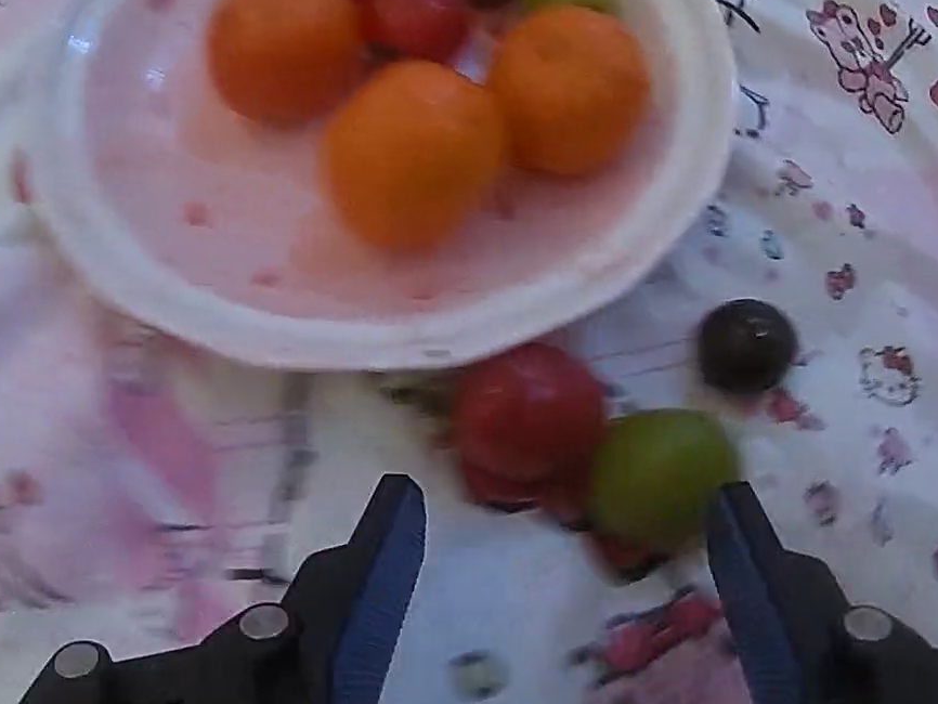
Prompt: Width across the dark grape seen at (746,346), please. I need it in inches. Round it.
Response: Approximately 1 in.

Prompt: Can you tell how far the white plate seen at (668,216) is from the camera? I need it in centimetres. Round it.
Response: It's 15 cm away.

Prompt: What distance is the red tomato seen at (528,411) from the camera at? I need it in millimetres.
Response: Somewhere near 129 mm.

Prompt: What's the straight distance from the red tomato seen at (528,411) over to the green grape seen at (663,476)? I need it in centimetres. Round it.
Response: Close to 3 cm.

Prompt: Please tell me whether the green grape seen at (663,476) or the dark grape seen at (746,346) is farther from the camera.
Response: Farther: the dark grape

